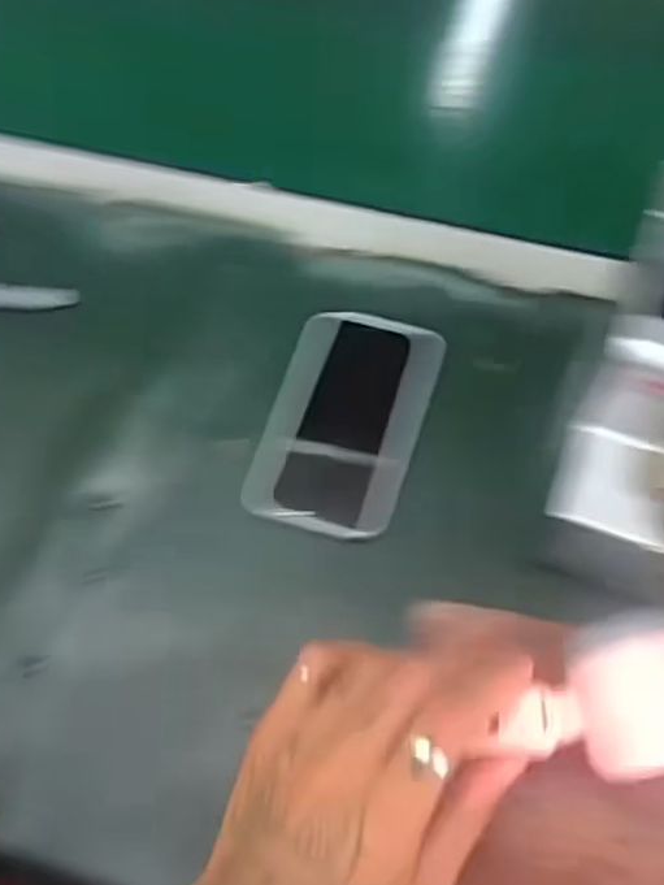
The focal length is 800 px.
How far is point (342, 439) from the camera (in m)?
0.49
